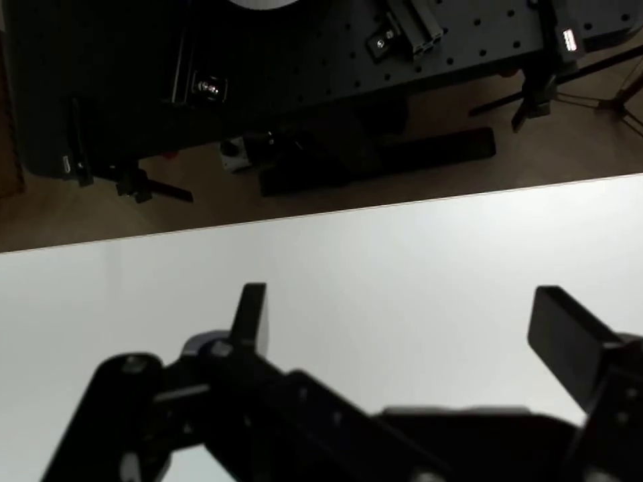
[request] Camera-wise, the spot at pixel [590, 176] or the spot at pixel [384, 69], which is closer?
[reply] the spot at pixel [384, 69]
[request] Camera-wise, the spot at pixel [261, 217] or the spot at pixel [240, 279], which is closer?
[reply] the spot at pixel [240, 279]
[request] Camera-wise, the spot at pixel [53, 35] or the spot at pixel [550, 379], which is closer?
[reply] the spot at pixel [550, 379]
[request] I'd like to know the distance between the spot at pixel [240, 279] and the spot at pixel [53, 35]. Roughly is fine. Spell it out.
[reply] three hundred eighty-seven millimetres
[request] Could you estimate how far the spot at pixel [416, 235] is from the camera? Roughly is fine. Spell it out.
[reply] five hundred thirty-two millimetres
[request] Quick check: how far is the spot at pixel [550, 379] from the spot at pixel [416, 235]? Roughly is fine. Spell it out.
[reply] one hundred ninety-seven millimetres
